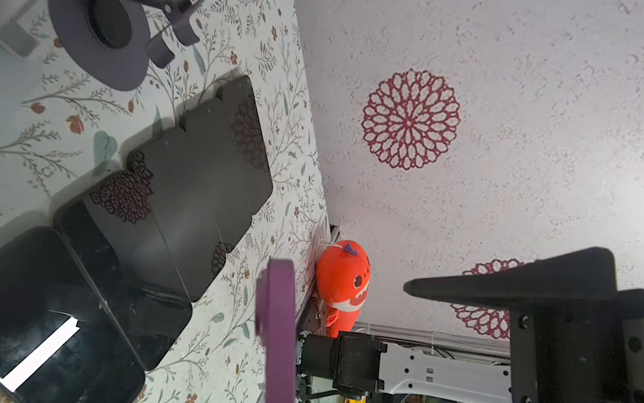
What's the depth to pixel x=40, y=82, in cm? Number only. 20.7
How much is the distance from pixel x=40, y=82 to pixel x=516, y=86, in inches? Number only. 25.7
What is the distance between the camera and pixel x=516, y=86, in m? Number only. 0.634
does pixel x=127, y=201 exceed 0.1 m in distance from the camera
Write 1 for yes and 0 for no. 1
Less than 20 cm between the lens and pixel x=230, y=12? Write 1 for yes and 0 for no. 0
